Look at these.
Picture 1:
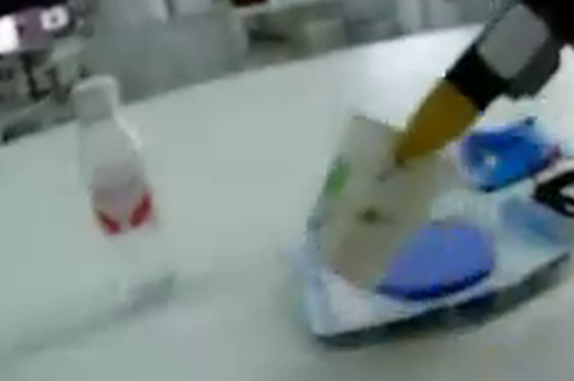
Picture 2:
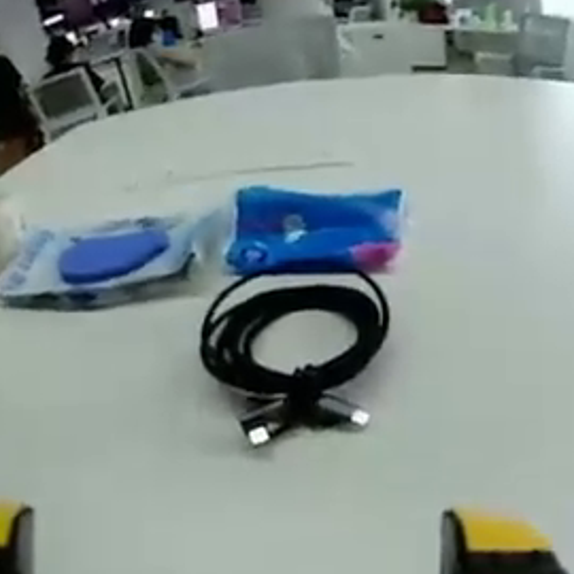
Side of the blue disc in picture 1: right.
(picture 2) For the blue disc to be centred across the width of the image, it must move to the right.
